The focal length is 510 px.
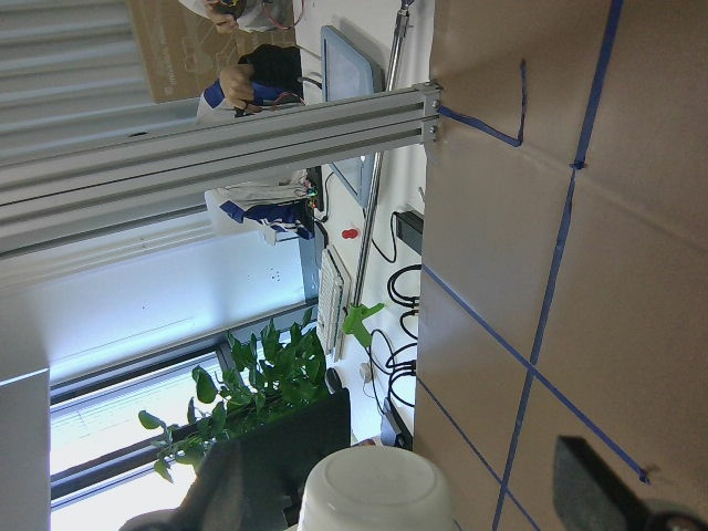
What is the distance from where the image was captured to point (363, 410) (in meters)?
1.513

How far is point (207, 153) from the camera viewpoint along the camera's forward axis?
1.670 ft

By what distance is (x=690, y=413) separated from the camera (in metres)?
0.417

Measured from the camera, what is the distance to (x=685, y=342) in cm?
40.3

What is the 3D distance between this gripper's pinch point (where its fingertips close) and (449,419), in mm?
717

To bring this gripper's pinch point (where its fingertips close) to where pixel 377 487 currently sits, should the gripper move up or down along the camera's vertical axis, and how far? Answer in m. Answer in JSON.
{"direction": "down", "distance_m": 0.022}

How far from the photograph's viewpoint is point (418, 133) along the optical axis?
608 millimetres

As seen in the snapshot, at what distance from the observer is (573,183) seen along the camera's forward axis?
0.462 meters

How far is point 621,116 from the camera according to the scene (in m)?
0.400

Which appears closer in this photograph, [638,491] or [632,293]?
[632,293]

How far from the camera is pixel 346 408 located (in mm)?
1130

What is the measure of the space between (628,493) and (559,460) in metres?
0.029

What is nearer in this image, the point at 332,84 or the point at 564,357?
the point at 564,357

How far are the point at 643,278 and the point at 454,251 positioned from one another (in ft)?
0.915

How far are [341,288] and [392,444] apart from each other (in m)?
0.408

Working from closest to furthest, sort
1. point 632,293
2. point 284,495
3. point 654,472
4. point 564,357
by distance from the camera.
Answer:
point 632,293 < point 654,472 < point 564,357 < point 284,495

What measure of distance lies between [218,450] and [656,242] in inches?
15.17

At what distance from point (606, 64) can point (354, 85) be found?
0.565 m

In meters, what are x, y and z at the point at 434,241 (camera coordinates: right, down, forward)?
(0.109, -0.033, 0.719)

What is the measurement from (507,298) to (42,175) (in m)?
0.491

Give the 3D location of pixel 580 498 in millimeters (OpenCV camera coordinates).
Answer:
(56, 58, 128)

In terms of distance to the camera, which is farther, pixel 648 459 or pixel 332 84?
pixel 332 84

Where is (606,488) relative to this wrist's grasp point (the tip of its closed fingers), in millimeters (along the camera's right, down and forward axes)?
(45, -7, -45)

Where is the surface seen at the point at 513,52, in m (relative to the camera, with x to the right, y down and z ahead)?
(0.148, -0.200, 0.482)

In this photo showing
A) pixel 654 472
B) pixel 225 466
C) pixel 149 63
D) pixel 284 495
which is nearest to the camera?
pixel 225 466

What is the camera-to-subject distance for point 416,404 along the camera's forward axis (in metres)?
0.942

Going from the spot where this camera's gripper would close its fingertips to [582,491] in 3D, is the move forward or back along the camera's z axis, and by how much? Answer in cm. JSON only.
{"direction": "back", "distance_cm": 3.4}
